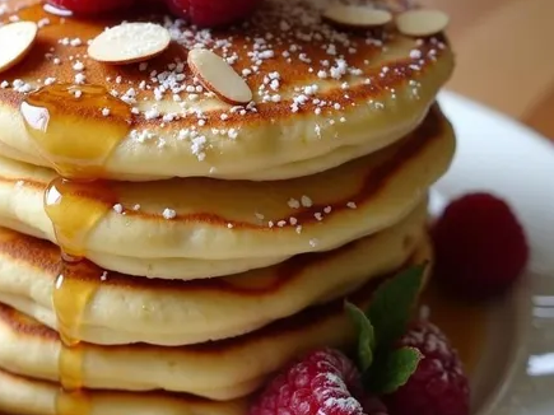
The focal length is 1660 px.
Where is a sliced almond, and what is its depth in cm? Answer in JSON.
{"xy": [129, 43], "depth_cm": 30.0}
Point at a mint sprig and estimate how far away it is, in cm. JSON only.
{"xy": [387, 332], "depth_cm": 30.2}
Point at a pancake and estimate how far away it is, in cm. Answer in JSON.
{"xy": [180, 205], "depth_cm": 28.8}
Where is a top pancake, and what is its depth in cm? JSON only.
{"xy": [164, 93], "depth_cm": 29.3}
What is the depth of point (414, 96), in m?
0.30
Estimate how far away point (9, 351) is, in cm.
30.2
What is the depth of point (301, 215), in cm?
29.1
